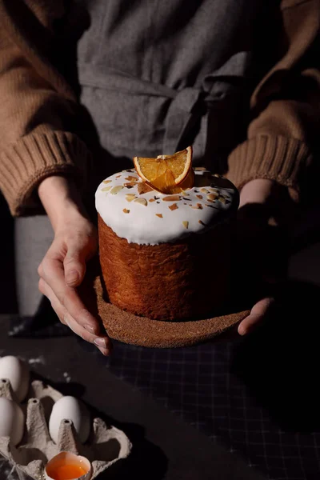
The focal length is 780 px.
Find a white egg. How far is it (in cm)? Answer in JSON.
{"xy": [70, 414], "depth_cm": 81.7}
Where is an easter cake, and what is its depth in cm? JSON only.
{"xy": [166, 237], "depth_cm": 68.2}
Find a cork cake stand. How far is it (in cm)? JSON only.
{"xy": [159, 329], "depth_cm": 70.7}
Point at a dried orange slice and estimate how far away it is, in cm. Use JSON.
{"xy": [166, 170], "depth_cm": 70.5}
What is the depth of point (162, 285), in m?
0.718
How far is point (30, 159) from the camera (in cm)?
86.0
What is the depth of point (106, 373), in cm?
93.7
